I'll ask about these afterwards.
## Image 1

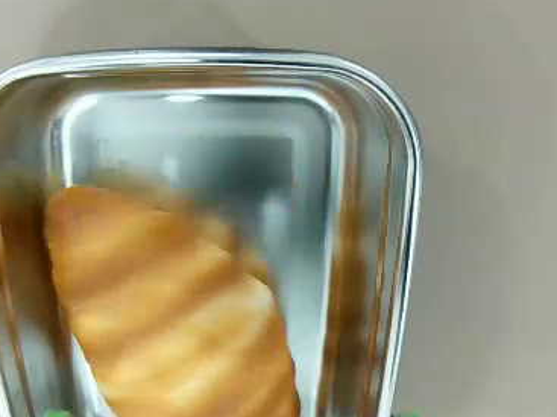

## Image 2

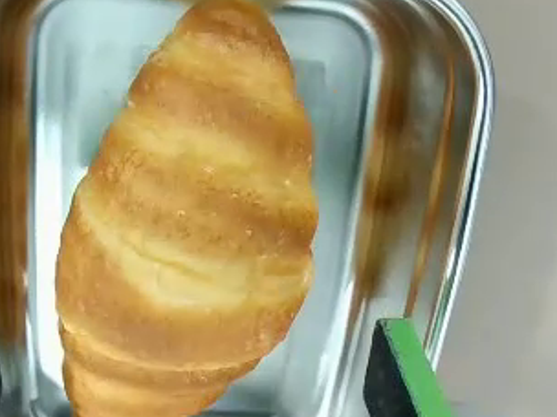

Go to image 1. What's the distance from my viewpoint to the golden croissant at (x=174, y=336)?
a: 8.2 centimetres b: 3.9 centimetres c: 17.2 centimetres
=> c
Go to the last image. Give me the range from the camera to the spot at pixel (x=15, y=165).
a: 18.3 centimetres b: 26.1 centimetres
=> a
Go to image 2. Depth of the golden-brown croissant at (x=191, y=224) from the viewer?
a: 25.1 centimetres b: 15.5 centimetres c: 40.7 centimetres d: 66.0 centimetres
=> b
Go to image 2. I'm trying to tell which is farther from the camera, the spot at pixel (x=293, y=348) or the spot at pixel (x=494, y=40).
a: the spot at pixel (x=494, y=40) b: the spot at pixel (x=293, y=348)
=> b
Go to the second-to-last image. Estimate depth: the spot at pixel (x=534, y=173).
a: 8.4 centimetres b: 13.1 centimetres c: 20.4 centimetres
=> c
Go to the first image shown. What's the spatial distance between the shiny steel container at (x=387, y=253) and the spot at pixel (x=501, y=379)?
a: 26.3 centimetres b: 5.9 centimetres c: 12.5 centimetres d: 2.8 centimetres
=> c
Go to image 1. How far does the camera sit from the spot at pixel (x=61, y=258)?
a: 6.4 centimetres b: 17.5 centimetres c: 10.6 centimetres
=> b
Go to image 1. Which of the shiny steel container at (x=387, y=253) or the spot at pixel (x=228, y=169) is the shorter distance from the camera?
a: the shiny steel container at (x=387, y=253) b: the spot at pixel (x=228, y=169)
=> a
